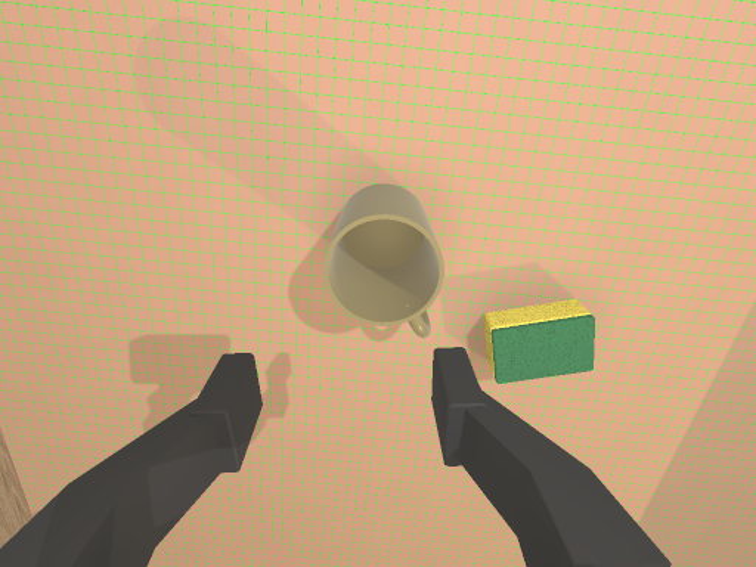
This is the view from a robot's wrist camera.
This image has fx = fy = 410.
Fingertips to the surface at <358, 16>, what's the distance (centimeters)? Return JSON.
=> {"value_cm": 26.8}
The sponge at <539, 341>, left of the hand or right of it? Return JSON.
=> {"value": "right"}
how far do I still have to push forward to be even with the mug at <384, 260>
[centimeters] Return JSON.
=> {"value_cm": 22.8}
Distance between end-effector fingertips and the surface at <40, 157> (centimeters)? Return JSON.
=> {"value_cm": 35.2}
Along the gripper's forward direction, how far do the fingertips have left to the sponge at <539, 341> (centimeters)? Return JSON.
=> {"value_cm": 19.2}
Q: lateral offset of the mug at <384, 260> from the end effector's fingertips. [centimeters] Return JSON. Use signs: + is right.
=> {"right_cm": 1.9}
Estimate the straight-line distance from the gripper tips to the surface at <185, 31>. [centimeters] Return JSON.
=> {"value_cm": 29.4}
